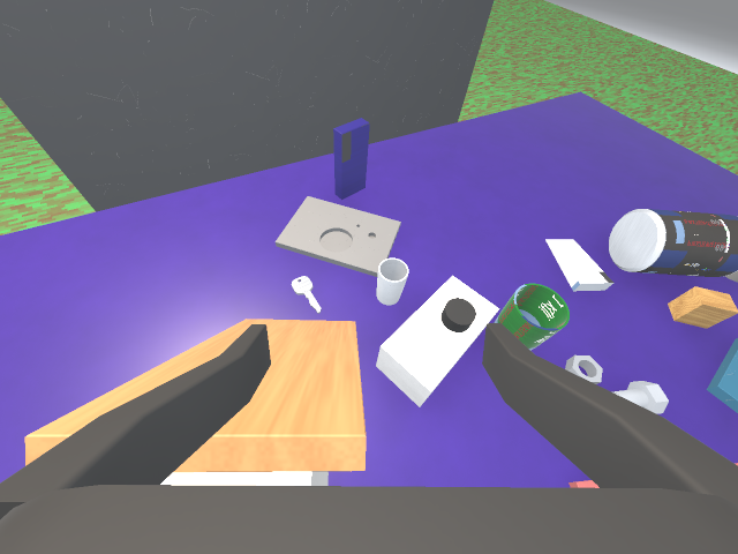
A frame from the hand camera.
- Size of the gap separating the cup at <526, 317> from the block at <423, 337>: 6 mm
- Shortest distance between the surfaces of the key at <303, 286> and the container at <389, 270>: 61 mm
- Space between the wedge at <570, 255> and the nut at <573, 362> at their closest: 89 mm
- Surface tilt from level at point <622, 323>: 0 deg
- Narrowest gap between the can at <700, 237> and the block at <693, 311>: 25 mm
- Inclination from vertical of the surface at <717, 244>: 47 deg
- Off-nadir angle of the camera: 36 deg
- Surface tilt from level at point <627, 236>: 90 deg
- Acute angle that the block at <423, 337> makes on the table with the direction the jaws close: 47 deg
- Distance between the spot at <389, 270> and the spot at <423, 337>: 90 mm
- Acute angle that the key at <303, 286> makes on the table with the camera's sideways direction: 57 deg
